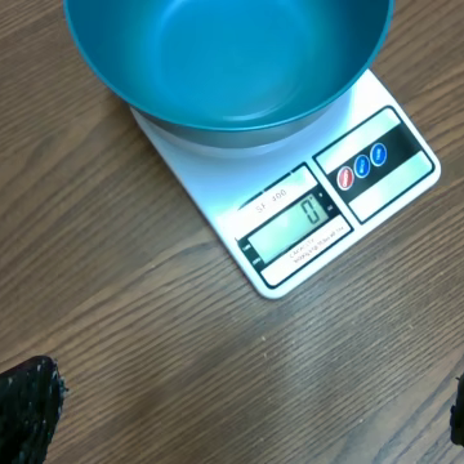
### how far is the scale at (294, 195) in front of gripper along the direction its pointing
18.5cm

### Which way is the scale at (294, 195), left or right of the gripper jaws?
Right

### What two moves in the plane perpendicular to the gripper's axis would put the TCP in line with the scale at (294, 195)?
1.9cm right, 2.6cm down

